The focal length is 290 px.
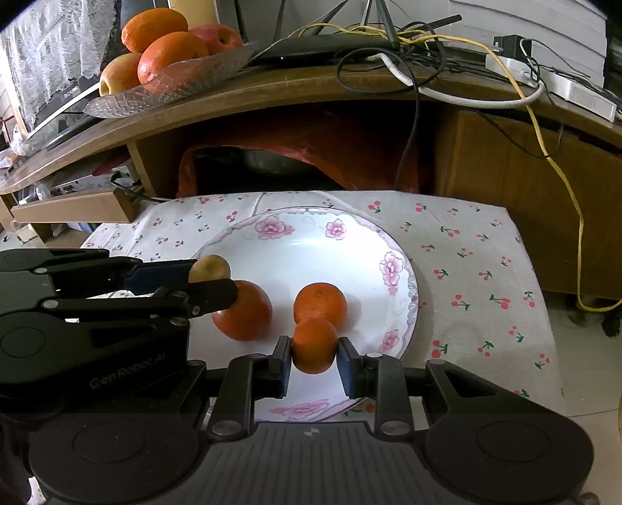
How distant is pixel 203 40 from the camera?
0.238 metres

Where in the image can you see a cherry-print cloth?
[467,249]

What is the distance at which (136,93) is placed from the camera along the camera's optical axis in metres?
0.214

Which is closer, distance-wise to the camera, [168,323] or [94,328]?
[94,328]

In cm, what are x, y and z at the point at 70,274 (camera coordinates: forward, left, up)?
(10.7, 12.3, 0.0)

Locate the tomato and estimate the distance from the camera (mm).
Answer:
(245, 311), 178 mm

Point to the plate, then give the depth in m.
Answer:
(350, 249), 0.228 m

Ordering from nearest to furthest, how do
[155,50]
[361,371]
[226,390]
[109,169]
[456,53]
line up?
[226,390]
[361,371]
[155,50]
[109,169]
[456,53]

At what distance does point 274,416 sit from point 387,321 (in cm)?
9.2

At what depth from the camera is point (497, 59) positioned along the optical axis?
0.184 m

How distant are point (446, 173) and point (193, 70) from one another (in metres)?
0.299

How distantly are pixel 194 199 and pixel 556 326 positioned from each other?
2.236 feet

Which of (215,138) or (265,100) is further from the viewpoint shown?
(215,138)

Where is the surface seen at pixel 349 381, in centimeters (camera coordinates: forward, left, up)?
(9.6, -1.3, -3.8)

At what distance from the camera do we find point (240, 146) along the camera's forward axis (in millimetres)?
347

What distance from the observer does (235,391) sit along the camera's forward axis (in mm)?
72

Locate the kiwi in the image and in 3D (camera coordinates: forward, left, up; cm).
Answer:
(209, 268), at (16.3, 6.1, 0.3)

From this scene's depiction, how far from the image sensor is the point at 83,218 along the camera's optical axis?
376mm

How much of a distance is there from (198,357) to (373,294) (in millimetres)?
133

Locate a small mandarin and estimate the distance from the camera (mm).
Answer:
[314,345], 130 mm

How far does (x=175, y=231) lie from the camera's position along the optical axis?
1.033 feet

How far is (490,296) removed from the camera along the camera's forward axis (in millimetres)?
195
